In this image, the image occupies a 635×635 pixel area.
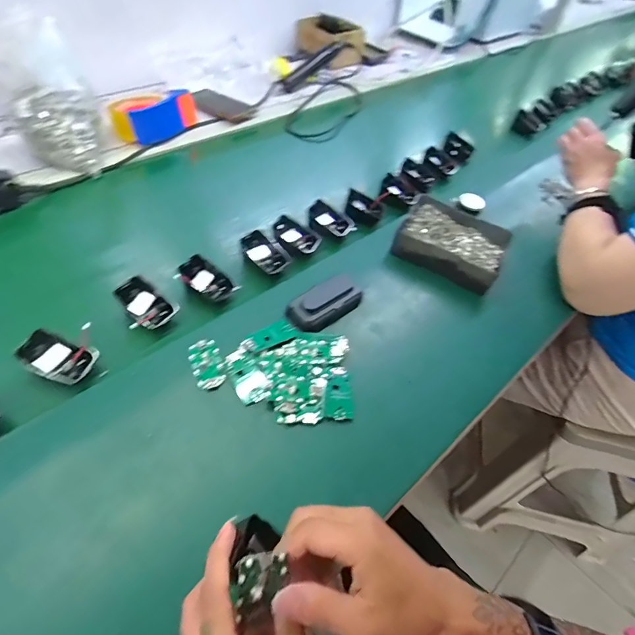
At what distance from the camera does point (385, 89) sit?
3.339 ft

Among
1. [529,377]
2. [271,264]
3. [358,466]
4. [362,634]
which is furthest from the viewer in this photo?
[529,377]

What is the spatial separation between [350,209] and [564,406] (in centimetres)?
52.8

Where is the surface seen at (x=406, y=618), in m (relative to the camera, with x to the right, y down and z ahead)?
(0.058, 0.196, 0.261)

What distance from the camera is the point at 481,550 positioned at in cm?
106.3

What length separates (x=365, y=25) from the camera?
1.359 metres

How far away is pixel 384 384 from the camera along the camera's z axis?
482mm

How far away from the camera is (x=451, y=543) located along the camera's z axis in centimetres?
106.7

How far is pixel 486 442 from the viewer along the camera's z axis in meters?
0.994

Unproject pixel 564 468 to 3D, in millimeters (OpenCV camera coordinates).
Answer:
(498, 305, 808)

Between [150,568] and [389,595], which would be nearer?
[389,595]

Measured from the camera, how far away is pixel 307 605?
25.5 cm

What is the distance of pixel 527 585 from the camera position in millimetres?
1041

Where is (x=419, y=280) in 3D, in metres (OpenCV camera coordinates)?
(0.153, -0.055, 0.602)

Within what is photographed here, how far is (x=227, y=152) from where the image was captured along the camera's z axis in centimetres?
84.9

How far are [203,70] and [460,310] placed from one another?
835 mm

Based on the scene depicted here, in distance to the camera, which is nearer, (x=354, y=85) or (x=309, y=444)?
(x=309, y=444)

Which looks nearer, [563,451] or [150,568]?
[150,568]

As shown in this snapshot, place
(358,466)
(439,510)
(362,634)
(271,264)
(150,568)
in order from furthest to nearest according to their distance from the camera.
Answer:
(439,510) > (271,264) > (358,466) > (150,568) > (362,634)

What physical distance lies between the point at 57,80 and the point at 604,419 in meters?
1.041

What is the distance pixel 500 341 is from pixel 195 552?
1.508ft

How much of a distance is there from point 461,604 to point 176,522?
0.817 ft
